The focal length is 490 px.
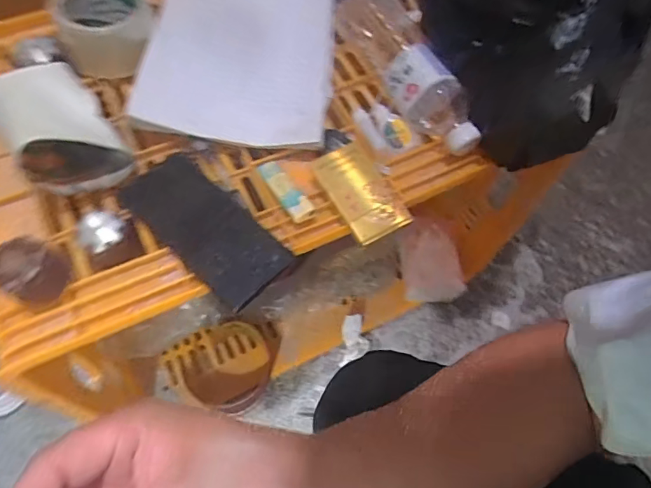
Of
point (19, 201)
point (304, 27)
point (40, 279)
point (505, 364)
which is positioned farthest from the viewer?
point (304, 27)

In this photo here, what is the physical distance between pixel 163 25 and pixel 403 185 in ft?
1.278

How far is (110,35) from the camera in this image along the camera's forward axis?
1.636 feet

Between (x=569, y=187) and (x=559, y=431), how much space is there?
83.0cm

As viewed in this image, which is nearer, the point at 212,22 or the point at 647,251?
the point at 212,22

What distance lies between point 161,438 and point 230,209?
277 millimetres

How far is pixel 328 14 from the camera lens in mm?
626

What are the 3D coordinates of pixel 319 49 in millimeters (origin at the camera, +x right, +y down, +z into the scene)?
(-8, -270, 688)

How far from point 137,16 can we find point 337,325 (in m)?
0.565

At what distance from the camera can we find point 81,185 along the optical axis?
448mm

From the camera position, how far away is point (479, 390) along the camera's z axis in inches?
11.82

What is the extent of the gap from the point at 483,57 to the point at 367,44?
0.167 meters

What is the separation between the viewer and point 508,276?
3.100ft

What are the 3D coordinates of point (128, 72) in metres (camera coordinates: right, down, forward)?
(-0.213, -0.185, 0.535)

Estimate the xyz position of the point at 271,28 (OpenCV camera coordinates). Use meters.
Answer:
(-0.071, -0.283, 0.649)

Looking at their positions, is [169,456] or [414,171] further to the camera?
[414,171]

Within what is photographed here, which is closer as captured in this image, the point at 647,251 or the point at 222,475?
the point at 222,475

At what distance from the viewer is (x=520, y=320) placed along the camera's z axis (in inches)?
36.31

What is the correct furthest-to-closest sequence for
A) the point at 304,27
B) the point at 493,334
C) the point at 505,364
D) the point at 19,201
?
the point at 493,334, the point at 304,27, the point at 19,201, the point at 505,364

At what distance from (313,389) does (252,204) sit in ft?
1.533

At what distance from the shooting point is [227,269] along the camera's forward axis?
16.85 inches

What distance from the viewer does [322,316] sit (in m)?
0.880

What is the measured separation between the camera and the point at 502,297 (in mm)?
937
